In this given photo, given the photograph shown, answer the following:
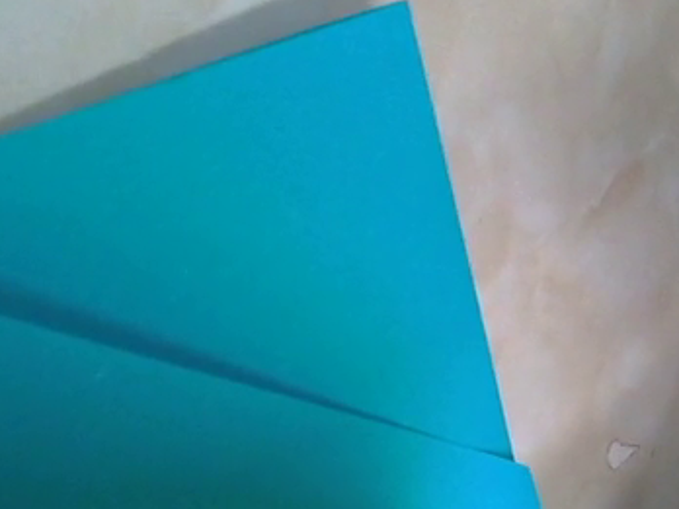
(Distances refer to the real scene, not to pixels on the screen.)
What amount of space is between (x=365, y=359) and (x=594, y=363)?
56 millimetres

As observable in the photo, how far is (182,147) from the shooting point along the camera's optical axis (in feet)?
0.228

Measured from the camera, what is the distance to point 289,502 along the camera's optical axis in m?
0.077

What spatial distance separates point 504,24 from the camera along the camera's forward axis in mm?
103

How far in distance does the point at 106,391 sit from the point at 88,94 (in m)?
0.024

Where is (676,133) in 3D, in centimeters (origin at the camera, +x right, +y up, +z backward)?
(6.2, 2.2, -13.9)

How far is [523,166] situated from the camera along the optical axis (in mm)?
107

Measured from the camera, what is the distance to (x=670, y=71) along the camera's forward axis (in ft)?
0.448

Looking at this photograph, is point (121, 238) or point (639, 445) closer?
point (121, 238)

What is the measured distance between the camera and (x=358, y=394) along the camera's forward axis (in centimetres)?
8.3

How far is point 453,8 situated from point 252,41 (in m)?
0.031

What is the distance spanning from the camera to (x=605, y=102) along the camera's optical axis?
122 millimetres

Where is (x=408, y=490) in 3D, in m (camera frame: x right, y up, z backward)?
(0.008, -0.028, -0.087)

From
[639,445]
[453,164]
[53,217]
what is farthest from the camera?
[639,445]

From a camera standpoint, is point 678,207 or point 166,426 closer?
point 166,426

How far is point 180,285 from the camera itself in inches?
2.74

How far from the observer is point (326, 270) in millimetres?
80

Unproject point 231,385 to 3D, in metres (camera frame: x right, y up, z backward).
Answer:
(-0.010, -0.012, -0.073)

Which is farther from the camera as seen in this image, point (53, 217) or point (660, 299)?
point (660, 299)

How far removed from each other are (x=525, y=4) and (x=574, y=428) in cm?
6.5

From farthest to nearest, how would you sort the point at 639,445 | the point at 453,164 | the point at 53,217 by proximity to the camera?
the point at 639,445, the point at 453,164, the point at 53,217
